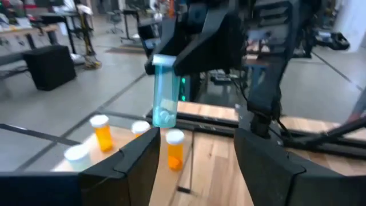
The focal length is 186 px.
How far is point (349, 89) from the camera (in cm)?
289.6
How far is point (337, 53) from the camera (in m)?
4.597
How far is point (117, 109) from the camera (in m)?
2.387
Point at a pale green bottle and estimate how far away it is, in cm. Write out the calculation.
Position in the image: (164, 94)
Edge pixels: (154, 90), (179, 90)
Size in pixels = 179 - 154 = 25 px
Physical size ≈ 2.2 cm
Distance = focal length · physical size / size in pixels = 186 · 2.2 / 25 = 16.4 cm
